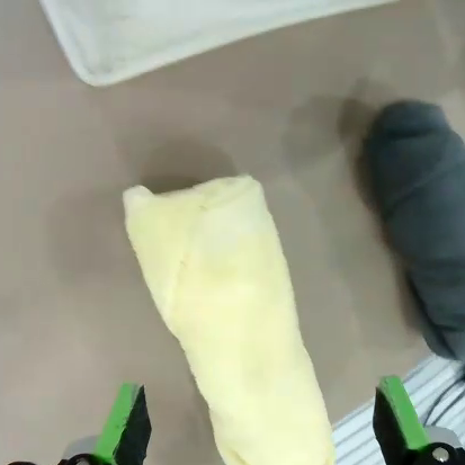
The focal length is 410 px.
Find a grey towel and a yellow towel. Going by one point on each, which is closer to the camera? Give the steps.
Grey towel: pixel (436, 225), depth ≈ 26.2 cm
Yellow towel: pixel (227, 327), depth ≈ 21.3 cm
Comparison: 21.3 < 26.2
Answer: yellow towel
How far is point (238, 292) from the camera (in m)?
0.209
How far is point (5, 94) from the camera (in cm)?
20.4
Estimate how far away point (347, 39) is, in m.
0.276
